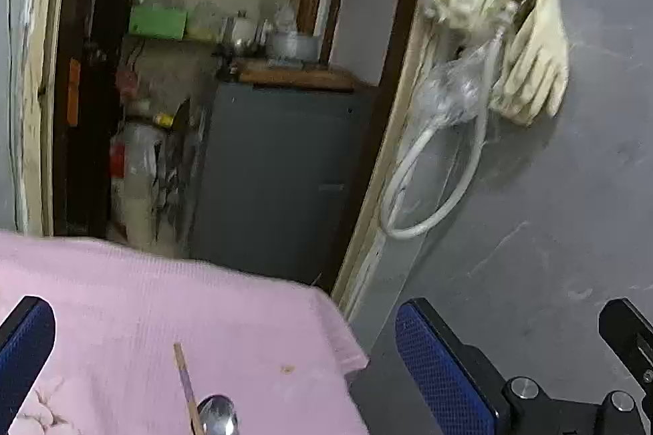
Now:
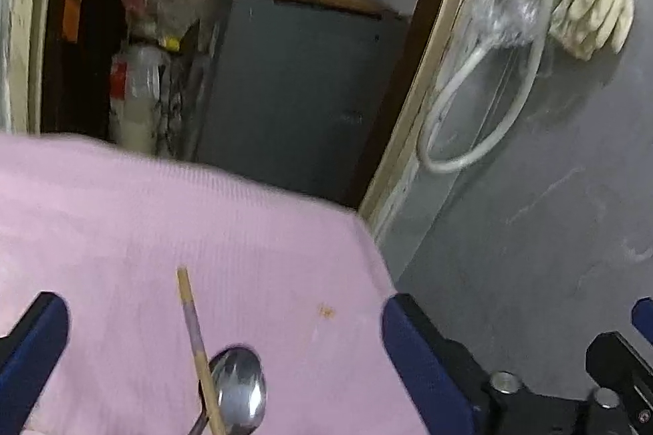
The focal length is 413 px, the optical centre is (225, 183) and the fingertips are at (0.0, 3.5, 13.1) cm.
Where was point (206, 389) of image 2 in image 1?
[196, 424]
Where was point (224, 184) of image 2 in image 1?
[209, 274]
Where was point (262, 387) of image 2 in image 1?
[234, 421]
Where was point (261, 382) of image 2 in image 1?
[234, 418]
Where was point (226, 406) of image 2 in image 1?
out of view
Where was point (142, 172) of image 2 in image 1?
[144, 269]
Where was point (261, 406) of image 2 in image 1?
[234, 434]
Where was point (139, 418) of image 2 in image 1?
out of view
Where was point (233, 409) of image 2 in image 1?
out of view
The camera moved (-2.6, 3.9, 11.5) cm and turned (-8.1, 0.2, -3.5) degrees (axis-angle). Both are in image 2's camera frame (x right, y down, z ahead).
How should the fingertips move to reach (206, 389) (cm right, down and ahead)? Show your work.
Match in image 1: (196, 424)
Lens distortion: too large to triangulate
Estimated depth: about 21.7 cm
Right of the camera: about -1.1 cm
Down from the camera: about 11.9 cm
From the fingertips = (right, down, depth) - fingertips = (-1.1, 11.9, 21.7) - (0.0, 3.5, 13.1) = (-1.1, 8.4, 8.6) cm
Between the fingers? no
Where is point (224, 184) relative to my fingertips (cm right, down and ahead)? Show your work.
Match in image 1: (209, 274)
Lens distortion: too large to triangulate
Estimated depth: about 39.8 cm
Right of the camera = (x - centre x) * depth / focal length = (224 - 225) * 39.8 / 413 = -0.1 cm
Down from the camera = (y - centre y) * depth / focal length = (184 - 183) * 39.8 / 413 = 0.1 cm
From the fingertips = (right, down, depth) - fingertips = (-0.1, 0.1, 39.8) - (0.0, 3.5, 13.1) = (-0.1, -3.4, 26.7) cm
Between the fingers? no
